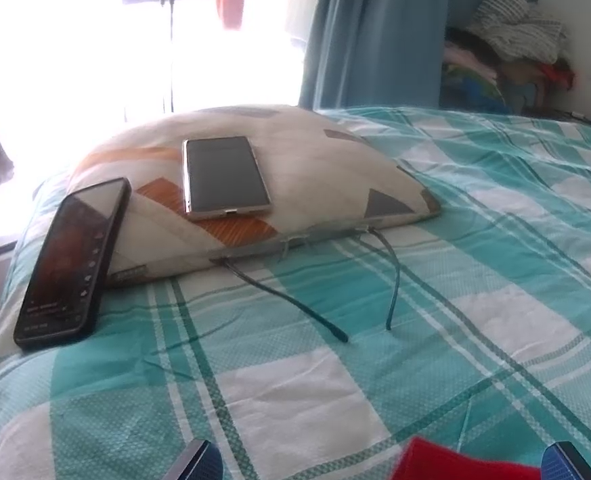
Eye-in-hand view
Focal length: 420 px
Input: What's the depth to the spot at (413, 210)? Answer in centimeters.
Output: About 40.9 cm.
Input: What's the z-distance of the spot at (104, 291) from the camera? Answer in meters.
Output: About 0.307 m.
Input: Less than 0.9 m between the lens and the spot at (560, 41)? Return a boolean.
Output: False
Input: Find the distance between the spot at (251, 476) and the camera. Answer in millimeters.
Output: About 167 mm.
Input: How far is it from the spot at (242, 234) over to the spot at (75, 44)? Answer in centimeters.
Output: About 225.9 cm.
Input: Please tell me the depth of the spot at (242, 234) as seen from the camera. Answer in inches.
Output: About 13.5 in.
